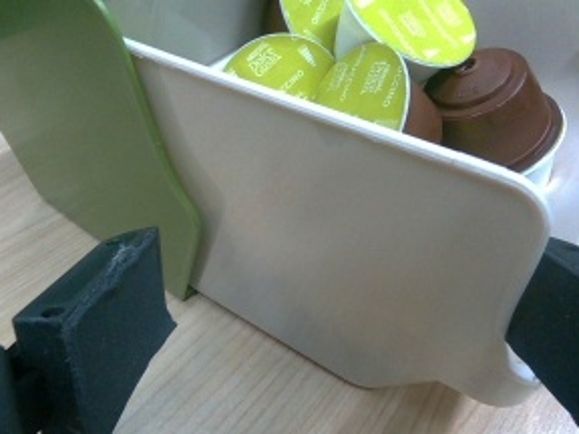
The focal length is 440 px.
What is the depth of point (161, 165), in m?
0.12
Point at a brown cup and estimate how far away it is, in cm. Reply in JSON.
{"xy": [501, 117], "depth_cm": 15.3}
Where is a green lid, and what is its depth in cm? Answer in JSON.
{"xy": [282, 61], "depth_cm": 16.0}
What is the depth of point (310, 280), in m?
0.12
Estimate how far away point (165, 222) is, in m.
0.15
